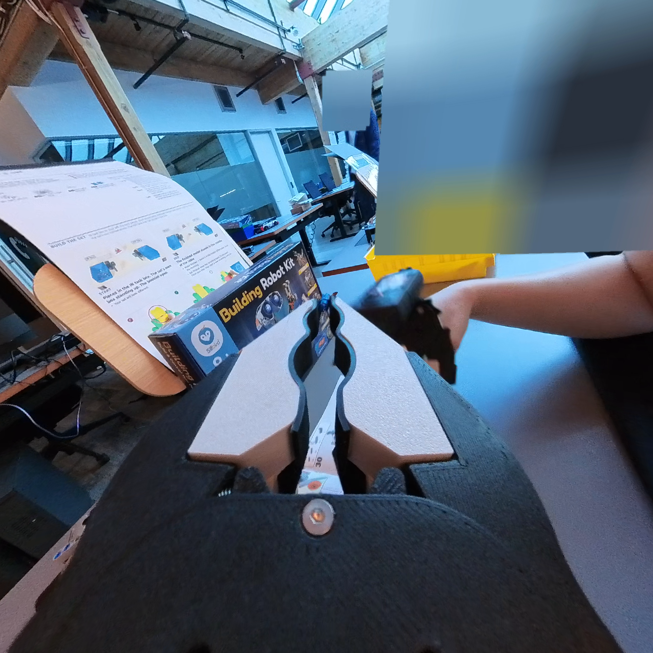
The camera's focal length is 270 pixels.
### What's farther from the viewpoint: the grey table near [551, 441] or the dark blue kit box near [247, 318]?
dark blue kit box

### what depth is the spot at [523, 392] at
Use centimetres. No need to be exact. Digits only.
35

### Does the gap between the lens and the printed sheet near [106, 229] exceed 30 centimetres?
Yes.

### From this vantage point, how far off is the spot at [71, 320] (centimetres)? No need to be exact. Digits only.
35

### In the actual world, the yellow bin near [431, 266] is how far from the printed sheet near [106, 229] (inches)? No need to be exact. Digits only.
25

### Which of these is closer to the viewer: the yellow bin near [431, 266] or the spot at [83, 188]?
spot at [83, 188]

